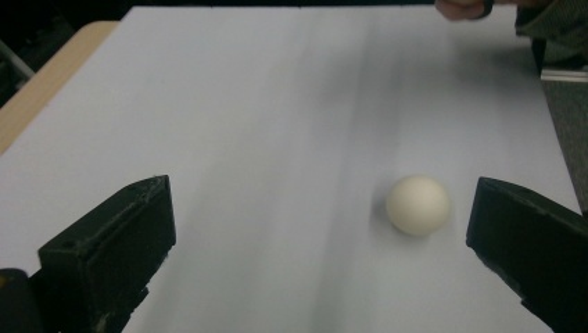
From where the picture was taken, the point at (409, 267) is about 19.7 centimeters away.
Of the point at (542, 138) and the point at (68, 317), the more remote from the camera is the point at (542, 138).
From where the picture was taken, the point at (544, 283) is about 6.8 centimeters away.
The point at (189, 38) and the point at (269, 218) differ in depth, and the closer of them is the point at (269, 218).
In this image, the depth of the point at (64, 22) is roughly 182.8 centimeters.
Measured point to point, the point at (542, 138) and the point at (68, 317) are 30.9 centimeters apart.
